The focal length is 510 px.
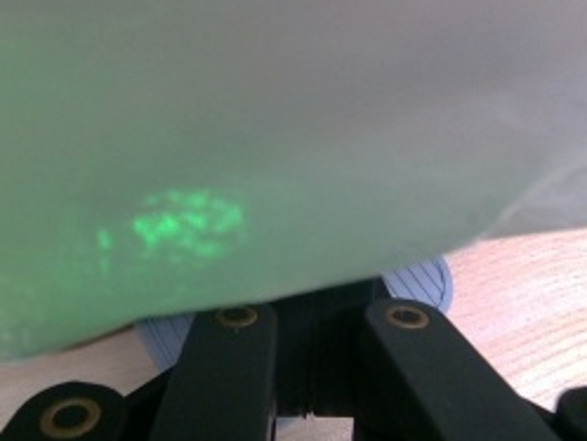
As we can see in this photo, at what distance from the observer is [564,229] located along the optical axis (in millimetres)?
143

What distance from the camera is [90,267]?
100 mm

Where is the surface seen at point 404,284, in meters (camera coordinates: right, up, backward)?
(0.022, -0.013, -0.104)

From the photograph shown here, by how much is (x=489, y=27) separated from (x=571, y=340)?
0.094 metres

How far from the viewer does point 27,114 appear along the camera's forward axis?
0.392 ft

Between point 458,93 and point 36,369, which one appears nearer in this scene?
point 36,369

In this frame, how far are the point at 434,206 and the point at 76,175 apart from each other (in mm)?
83

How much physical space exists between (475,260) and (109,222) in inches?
3.37

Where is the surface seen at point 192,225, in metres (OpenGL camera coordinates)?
(-0.021, -0.001, -0.106)

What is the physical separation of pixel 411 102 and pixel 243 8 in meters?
0.057

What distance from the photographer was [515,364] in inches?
5.07

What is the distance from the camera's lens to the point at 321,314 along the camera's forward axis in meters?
0.083

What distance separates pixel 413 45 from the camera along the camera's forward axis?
0.151 m

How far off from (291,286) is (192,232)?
0.077ft

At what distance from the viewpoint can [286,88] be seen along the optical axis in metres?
0.135

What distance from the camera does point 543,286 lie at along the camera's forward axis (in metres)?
0.142

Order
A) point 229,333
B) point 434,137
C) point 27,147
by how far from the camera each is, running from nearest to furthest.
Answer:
1. point 229,333
2. point 27,147
3. point 434,137

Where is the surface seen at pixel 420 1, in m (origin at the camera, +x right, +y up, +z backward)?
(0.039, 0.067, -0.158)

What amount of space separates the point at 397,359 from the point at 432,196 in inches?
2.75

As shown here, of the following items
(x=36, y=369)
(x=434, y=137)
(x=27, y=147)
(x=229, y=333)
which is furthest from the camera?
(x=434, y=137)

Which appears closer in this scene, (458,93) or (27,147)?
(27,147)

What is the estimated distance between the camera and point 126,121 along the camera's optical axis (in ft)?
0.397

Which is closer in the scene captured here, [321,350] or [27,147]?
[321,350]
